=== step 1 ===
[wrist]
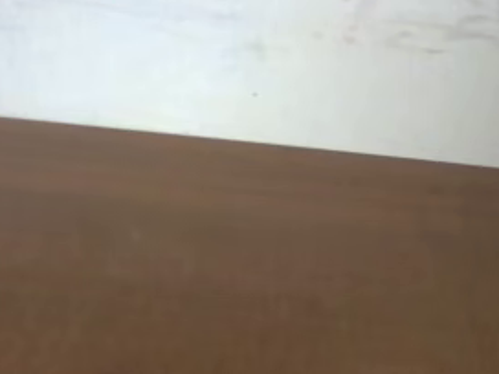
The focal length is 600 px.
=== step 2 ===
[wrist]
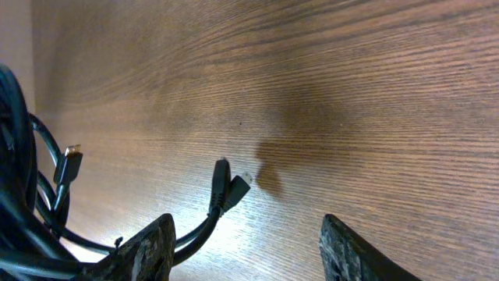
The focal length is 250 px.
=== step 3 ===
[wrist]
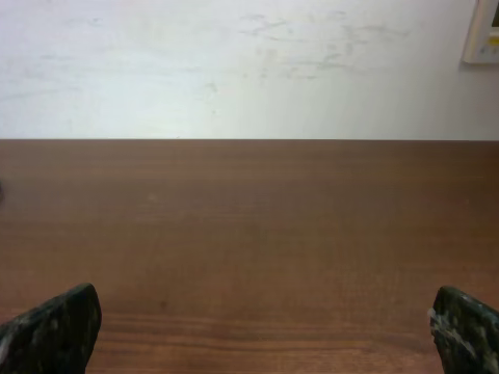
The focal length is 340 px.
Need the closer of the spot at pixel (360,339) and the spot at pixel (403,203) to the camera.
the spot at pixel (360,339)
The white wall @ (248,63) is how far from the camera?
56.2 cm
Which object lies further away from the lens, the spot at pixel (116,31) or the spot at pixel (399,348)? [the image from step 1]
the spot at pixel (116,31)
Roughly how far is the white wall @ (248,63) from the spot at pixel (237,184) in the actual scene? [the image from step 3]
21.6 cm
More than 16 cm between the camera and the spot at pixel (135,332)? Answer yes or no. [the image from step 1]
yes
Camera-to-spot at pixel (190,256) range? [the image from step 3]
36.5 cm
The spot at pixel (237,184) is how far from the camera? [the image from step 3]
49.0 cm
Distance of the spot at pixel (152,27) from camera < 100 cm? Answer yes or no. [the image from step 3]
yes
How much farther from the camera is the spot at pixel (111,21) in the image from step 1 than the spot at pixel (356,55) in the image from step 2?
44.8 cm
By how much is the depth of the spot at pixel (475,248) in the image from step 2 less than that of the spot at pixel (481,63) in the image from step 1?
43.7 cm
